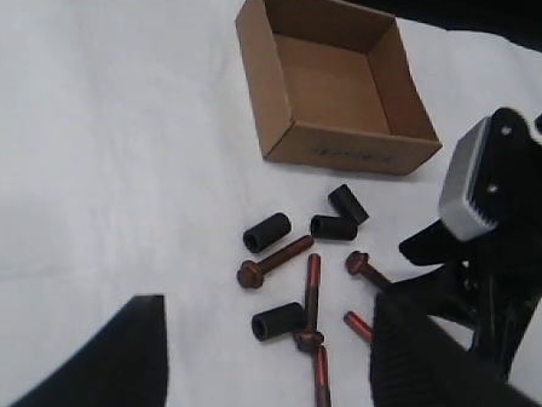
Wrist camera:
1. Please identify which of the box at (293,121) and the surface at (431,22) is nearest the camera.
The box at (293,121).
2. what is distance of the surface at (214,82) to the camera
48.9 cm.
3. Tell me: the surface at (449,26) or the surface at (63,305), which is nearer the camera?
The surface at (63,305).
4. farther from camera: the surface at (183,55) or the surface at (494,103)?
The surface at (494,103).
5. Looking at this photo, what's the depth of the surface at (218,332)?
38.8 cm.
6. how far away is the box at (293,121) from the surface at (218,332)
15.6 cm.
